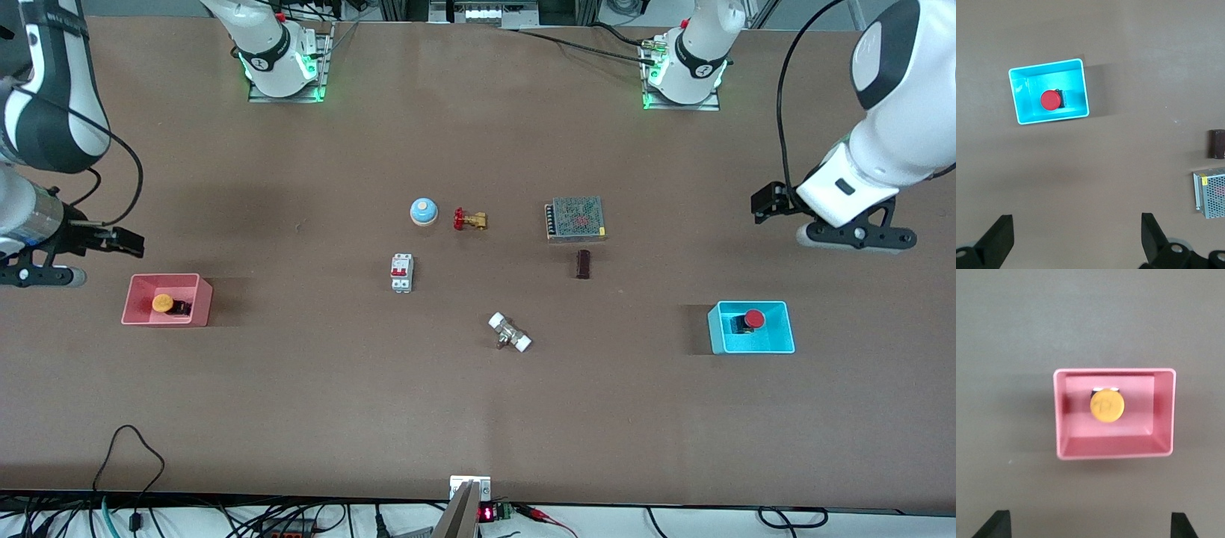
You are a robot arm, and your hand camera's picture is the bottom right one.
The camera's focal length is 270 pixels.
Question: Is it a move to the right to line the TCP up with the bin at (1113, 372)? Return a boolean.
Answer: True

Question: what's the forward distance to the button at (1107, 407) from the fingertips along the gripper's pointing direction
(in inches)
Answer: Looks like 6.1 inches.

Question: remaining TCP advance to the bin at (1113, 372), in inches?
Answer: 7.3 inches.

Question: what sideways move puts the gripper in line with the button at (1107, 407), in inches?
Answer: Close to 0.3 inches to the right.

Question: From the hand camera, give the button at (1107, 407)'s vertical offset from the gripper centerline. (in inches)
Answer: Go 2.2 inches up.

